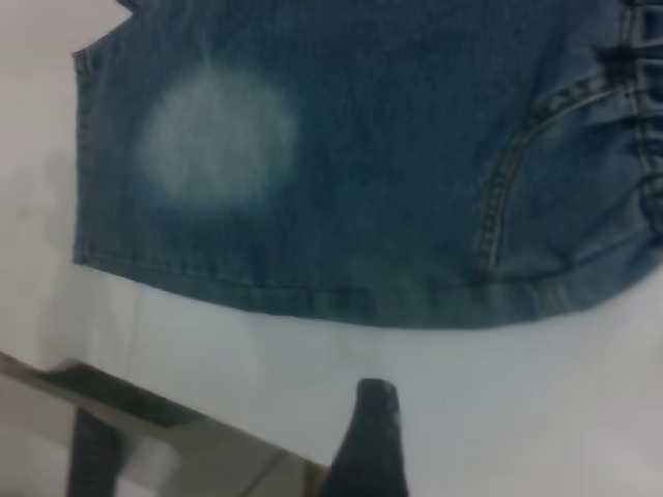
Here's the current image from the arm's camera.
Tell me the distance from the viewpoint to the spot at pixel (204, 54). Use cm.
44.8 cm
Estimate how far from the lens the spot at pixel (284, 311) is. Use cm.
40.9 cm
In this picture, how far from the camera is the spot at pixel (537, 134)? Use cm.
29.9 cm
